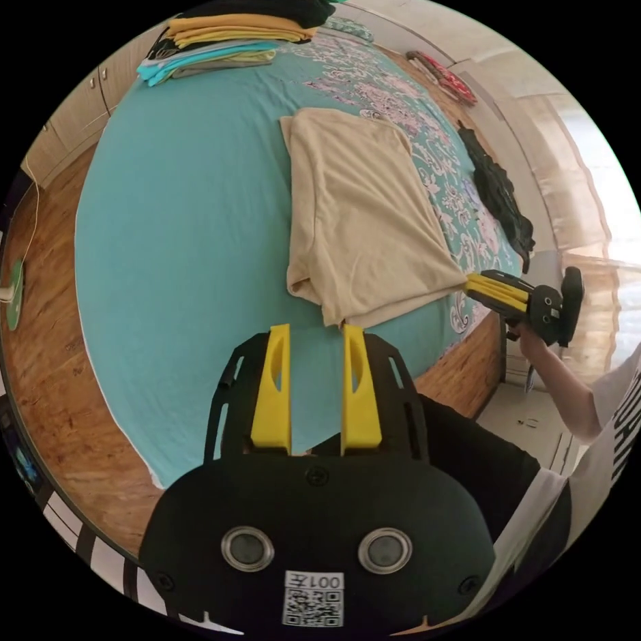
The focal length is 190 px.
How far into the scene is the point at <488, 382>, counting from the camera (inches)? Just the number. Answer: 54.1
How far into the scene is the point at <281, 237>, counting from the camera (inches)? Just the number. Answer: 6.8
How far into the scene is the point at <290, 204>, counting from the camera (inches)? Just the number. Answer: 6.9
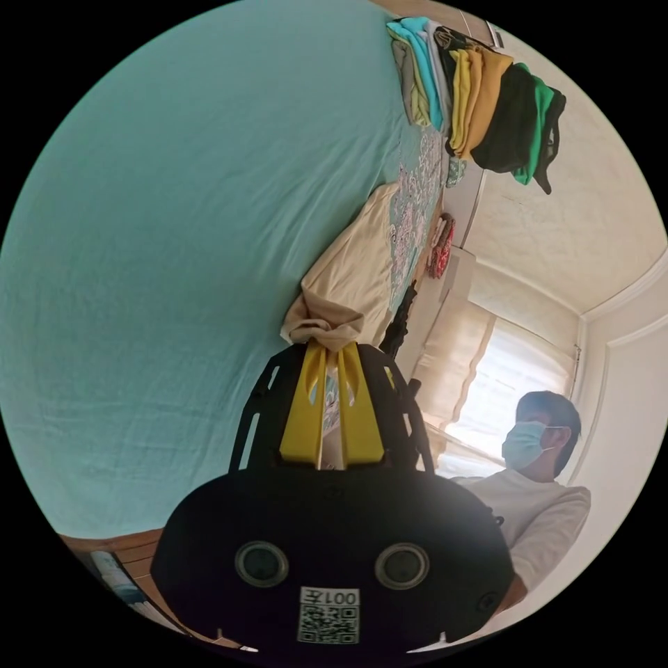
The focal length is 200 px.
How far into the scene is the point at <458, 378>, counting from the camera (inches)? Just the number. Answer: 61.2
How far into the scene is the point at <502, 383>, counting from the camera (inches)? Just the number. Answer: 56.4
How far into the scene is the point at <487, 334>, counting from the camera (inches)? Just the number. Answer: 60.5
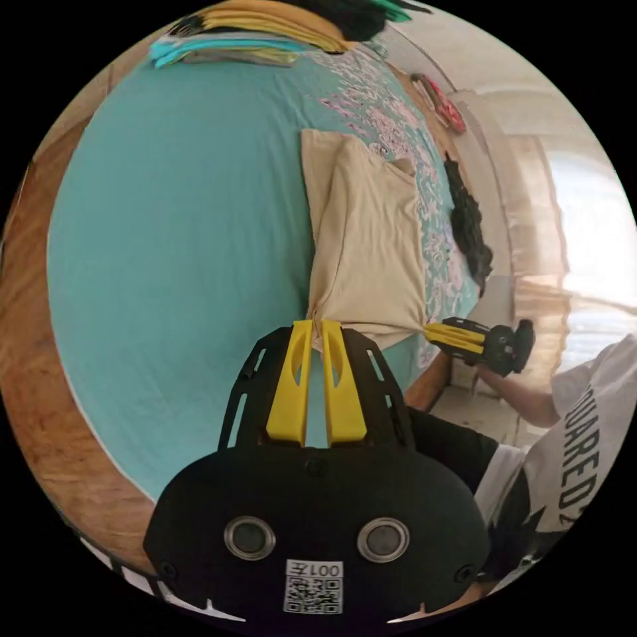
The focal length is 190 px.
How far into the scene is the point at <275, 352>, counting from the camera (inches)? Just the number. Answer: 3.7
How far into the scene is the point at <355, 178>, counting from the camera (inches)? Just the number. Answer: 7.8
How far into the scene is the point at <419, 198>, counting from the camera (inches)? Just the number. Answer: 12.9
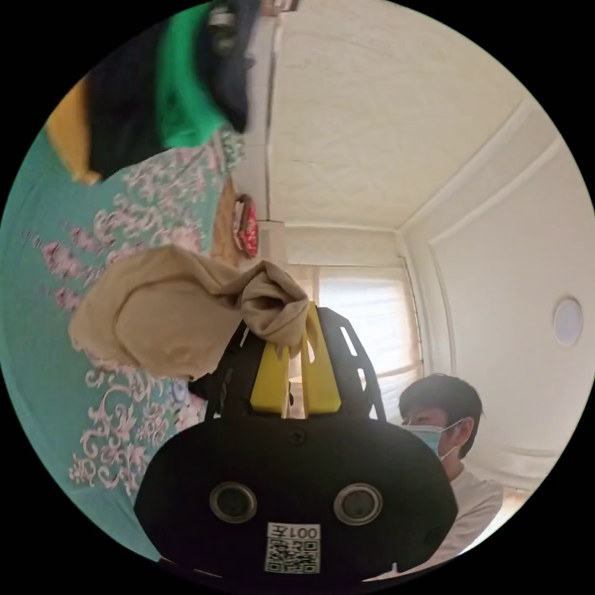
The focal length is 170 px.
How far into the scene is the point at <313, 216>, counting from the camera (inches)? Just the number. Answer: 70.3
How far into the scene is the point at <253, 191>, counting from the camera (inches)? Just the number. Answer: 52.4
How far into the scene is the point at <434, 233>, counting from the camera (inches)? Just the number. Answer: 65.2
